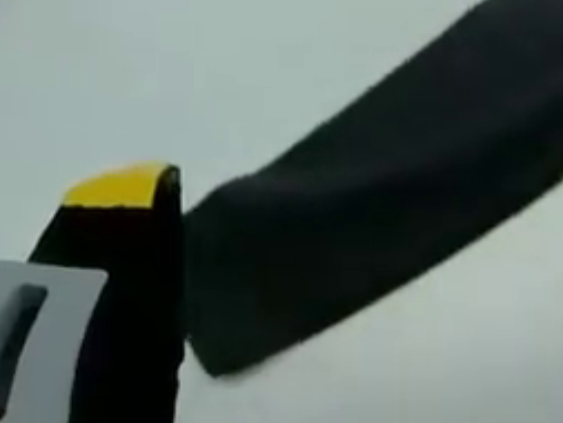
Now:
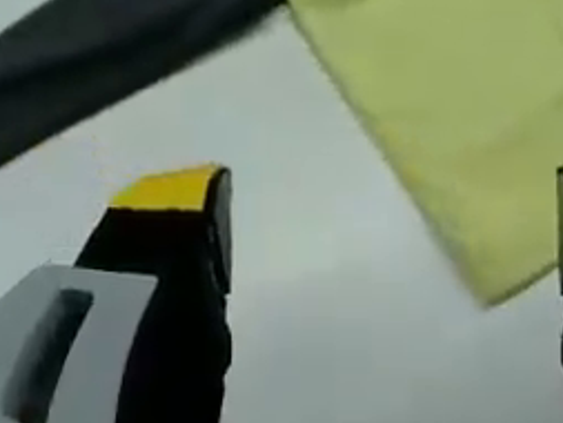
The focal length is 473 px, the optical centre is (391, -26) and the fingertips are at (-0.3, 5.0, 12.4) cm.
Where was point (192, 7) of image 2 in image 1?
out of view
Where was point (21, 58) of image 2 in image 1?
[351, 178]
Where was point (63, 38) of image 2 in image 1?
[403, 151]
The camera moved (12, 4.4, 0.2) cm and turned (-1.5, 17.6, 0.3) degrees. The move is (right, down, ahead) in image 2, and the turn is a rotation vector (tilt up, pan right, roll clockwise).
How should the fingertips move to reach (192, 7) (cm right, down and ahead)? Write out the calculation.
Same point in image 1: out of view, so can't triangulate
Depth ≈ 23.7 cm
Right of the camera ≈ -10.7 cm
Down from the camera ≈ 1.8 cm
Offset = (right, down, depth) − fingertips = (-10.7, 1.8, 23.7) − (-0.3, 5.0, 12.4) = (-10.4, -3.2, 11.3) cm
Would closing now pinch that exact spot? no
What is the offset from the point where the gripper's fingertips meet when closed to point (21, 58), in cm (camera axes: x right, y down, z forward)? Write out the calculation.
Same point in image 1: (351, 178)
Lens distortion: too large to triangulate
Depth ≈ 19.3 cm
Right of the camera ≈ -19.9 cm
Down from the camera ≈ 4.5 cm
Offset = (right, down, depth) − fingertips = (-19.9, 4.5, 19.3) − (-0.3, 5.0, 12.4) = (-19.6, -0.5, 6.9) cm
Would closing now pinch that exact spot? no
